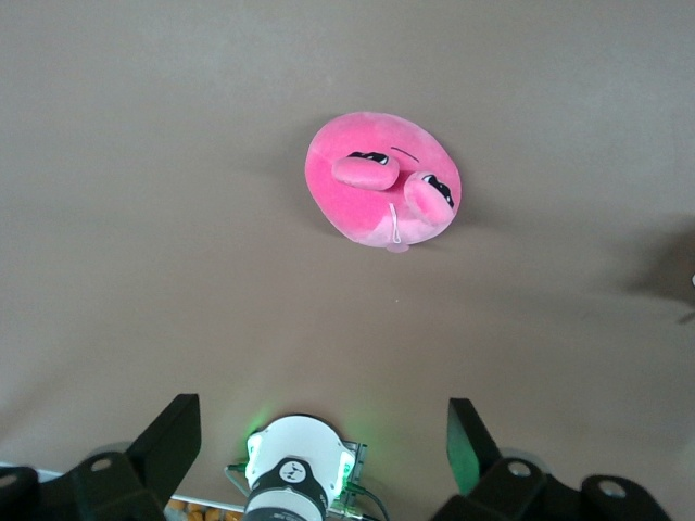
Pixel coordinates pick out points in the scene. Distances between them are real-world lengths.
* **dist point (179,117) to point (319,416):** 19.4 in
* **point (413,471) distance from point (209,90):** 26.0 in
* **depth of point (179,117):** 21.6 in
* **depth reading for point (209,90):** 21.0 in
* **viewer distance to point (672,61):** 18.8 in
* **point (319,416) distance to camera:** 27.0 in
* **point (460,302) depth (from camera):** 23.5 in
* **nearest pick (point (92,205), point (413,471)):** Point (92,205)
